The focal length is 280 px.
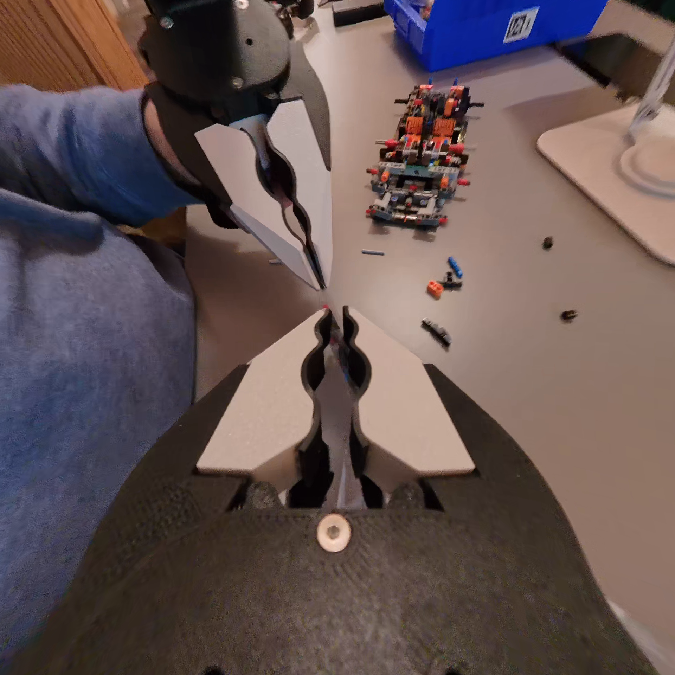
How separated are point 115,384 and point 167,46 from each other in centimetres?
18.8

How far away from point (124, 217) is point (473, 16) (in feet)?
1.747

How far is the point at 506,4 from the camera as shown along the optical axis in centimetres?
39.3

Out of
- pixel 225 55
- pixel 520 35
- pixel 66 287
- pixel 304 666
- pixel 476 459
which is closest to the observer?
pixel 304 666

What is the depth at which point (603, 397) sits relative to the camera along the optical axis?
21.4cm

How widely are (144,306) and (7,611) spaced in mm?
173

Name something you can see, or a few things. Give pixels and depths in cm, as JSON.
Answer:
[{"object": "part-built lego car", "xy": [420, 157], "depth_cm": 30.7}, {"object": "grey table", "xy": [493, 365], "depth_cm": 23.3}]

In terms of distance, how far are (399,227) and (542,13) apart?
0.430 meters

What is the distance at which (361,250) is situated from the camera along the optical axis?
0.300 m

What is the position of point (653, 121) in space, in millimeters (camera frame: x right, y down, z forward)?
(370, -253, 332)

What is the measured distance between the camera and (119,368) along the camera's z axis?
0.605 ft

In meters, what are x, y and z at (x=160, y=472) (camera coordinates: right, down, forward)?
(-0.039, 0.030, 0.062)

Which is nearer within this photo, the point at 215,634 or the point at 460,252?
the point at 215,634

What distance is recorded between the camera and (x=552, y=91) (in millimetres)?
392

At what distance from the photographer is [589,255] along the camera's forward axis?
0.270m

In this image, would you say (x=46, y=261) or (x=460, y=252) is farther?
(x=460, y=252)

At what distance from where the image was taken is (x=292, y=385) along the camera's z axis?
0.281 ft

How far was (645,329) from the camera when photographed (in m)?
0.233
